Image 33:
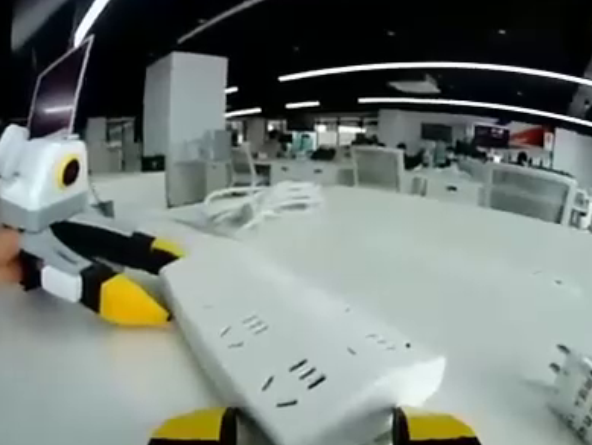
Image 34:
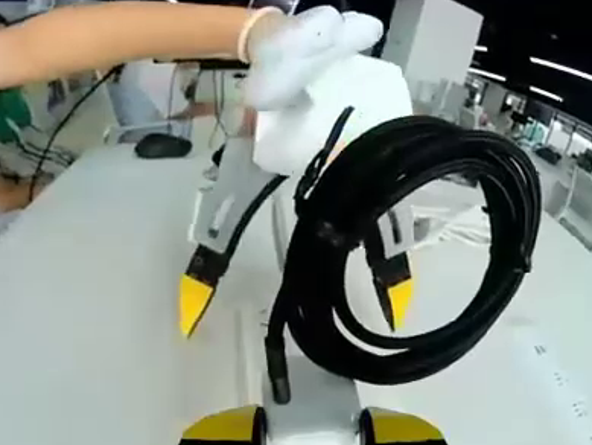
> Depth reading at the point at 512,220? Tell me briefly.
Estimated at 9.5 centimeters.
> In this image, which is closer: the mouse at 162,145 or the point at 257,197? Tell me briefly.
The point at 257,197, I think.
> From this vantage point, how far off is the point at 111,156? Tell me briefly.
Maybe 49.2 centimeters.
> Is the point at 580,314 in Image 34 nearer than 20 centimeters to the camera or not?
nope
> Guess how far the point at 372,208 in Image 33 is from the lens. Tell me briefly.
Maybe 69.3 centimeters.
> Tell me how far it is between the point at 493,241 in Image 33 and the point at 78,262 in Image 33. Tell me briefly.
Estimated: 55.9 centimeters.
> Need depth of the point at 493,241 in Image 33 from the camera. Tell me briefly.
Approximately 46.3 centimeters.
